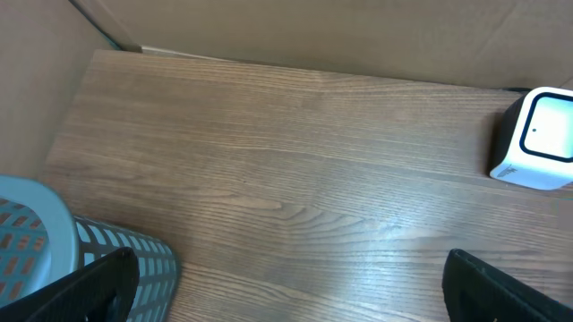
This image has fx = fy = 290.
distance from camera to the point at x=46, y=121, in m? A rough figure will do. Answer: 0.58
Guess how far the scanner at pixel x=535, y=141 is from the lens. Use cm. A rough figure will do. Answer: 39
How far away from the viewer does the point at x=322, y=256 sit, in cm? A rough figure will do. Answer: 45
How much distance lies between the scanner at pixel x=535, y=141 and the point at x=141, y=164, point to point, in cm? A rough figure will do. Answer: 62
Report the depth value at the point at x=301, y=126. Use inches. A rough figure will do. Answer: 20
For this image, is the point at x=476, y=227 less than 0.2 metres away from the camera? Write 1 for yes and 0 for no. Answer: 0
